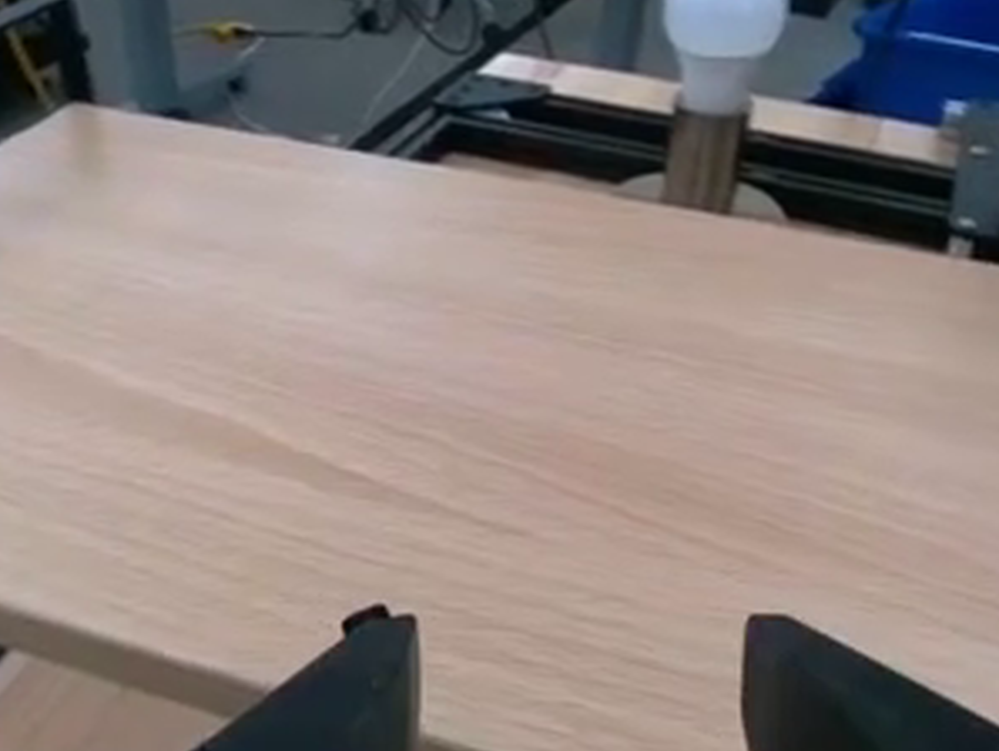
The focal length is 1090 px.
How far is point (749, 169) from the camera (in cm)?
64.8
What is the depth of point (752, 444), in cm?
22.8
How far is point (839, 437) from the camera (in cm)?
23.1
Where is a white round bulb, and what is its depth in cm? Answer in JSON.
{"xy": [729, 1], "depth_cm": 51.5}
